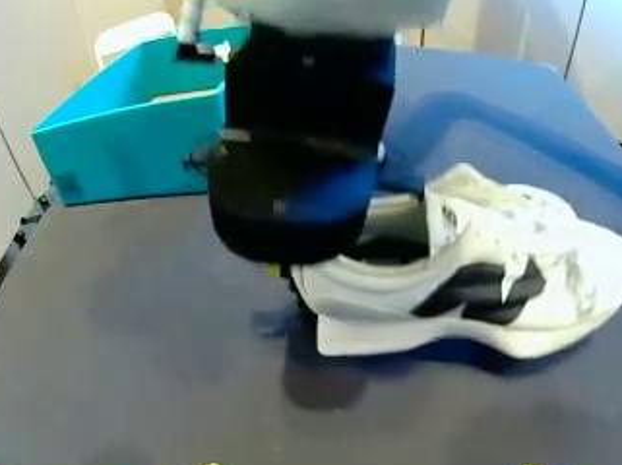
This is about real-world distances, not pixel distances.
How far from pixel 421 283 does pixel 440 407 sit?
11.7 cm

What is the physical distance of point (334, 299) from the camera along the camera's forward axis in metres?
0.277

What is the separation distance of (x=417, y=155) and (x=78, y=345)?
493 mm

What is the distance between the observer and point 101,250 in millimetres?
477

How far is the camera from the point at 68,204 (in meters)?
0.565

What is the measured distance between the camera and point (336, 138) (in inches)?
6.77

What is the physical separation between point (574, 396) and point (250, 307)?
313 millimetres

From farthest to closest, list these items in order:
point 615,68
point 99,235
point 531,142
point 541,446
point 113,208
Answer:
point 615,68 → point 531,142 → point 113,208 → point 99,235 → point 541,446

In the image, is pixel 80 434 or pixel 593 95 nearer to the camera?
pixel 80 434

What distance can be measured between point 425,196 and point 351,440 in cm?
19.0

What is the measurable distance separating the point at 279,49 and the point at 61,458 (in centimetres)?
36.7

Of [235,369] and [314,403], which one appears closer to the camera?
[314,403]

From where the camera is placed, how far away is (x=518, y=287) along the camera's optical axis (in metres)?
0.259

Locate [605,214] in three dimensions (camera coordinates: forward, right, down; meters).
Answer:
(0.461, 0.399, -0.045)

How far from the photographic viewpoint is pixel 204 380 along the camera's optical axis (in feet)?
1.091

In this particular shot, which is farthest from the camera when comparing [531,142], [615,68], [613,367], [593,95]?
[593,95]

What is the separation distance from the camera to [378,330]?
287 millimetres

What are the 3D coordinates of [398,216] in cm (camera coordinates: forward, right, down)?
(28.7, 6.1, -1.2)

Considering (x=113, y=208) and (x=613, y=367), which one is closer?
(x=613, y=367)

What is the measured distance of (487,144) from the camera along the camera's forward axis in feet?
1.934

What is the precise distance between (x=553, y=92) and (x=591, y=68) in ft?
4.949

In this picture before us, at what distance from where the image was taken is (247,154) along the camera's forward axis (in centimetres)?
17.1

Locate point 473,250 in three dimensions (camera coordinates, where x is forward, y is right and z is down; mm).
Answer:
(251, 105, 10)
